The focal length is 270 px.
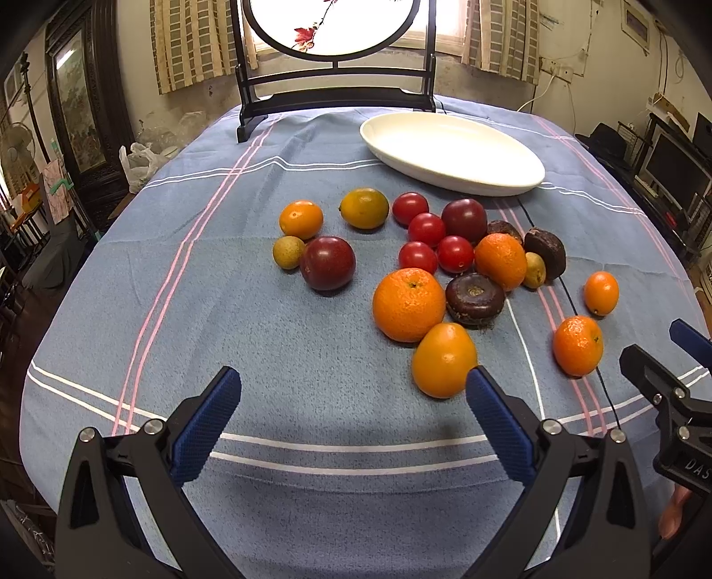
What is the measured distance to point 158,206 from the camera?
28.0 centimetres

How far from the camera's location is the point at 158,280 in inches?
8.22

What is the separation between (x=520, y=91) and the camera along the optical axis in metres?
0.800

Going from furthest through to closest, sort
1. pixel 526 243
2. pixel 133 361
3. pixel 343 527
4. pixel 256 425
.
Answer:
pixel 526 243 → pixel 133 361 → pixel 256 425 → pixel 343 527

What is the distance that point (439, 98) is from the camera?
0.555 metres

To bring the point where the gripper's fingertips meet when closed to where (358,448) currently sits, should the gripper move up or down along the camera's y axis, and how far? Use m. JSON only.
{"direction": "down", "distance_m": 0.049}

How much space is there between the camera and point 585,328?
0.135m

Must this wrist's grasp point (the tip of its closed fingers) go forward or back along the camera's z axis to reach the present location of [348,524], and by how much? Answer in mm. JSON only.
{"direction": "back", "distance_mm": 27}

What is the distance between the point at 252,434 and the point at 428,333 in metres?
0.116

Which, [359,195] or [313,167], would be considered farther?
[313,167]

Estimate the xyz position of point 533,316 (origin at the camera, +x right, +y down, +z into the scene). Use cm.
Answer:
(14.2, 1.9, 17.9)

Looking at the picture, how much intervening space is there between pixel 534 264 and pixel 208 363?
25.3 centimetres

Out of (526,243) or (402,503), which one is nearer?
(402,503)

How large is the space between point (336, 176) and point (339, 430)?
264 millimetres

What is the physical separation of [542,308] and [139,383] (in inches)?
12.55

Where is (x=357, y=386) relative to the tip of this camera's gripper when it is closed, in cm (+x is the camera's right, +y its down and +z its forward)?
(0.3, 2.0, 2.4)

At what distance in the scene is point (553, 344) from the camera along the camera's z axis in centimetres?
15.4

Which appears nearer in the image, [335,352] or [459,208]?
[335,352]

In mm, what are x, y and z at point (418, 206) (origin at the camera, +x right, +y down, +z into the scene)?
(58, -76, 227)

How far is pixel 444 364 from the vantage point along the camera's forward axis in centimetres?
13.0

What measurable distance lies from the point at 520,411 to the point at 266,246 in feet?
0.714

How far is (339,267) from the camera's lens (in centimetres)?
17.9

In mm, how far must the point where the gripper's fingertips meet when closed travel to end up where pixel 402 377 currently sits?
45

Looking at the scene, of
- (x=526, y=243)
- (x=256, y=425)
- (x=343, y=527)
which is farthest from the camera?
(x=526, y=243)

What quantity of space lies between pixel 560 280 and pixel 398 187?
191 mm

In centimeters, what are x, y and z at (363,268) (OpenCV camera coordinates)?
(0.8, -1.9, 21.2)

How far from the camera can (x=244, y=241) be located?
9.16 inches
